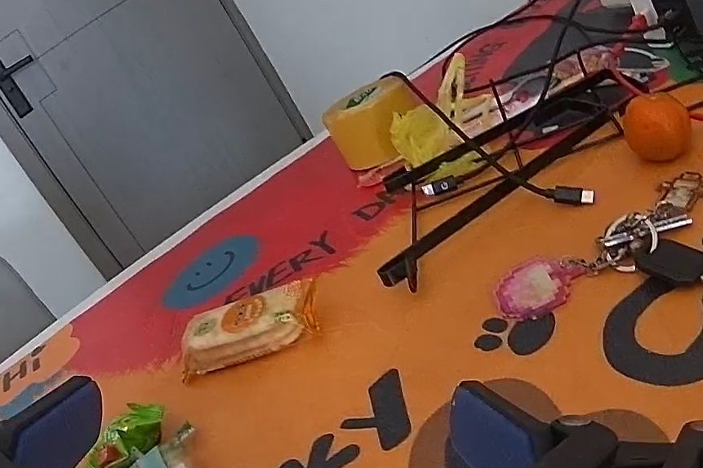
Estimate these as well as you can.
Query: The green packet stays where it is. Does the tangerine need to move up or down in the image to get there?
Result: down
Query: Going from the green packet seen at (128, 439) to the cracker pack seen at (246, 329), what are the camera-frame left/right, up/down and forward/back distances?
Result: right: 0.067 meters, up: 0.061 meters, forward: 0.027 meters
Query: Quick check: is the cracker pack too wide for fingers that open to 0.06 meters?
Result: no
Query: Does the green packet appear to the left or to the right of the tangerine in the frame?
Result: left
